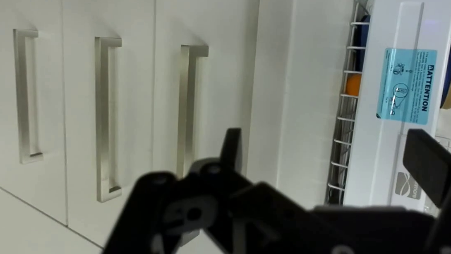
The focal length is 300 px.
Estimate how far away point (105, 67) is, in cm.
41.5
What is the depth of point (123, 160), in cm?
44.8
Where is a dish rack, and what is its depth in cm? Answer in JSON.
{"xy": [344, 124], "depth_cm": 48.7}
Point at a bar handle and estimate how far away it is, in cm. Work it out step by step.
Pixel: (109, 190)
Edge pixels: (108, 37), (108, 200)
Apparent span = 200 - 37 = 163 px
True span ≈ 23.4 cm
Depth = focal length · true span / apparent span = 300 · 23.4 / 163 = 43.1 cm
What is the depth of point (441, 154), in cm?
12.8
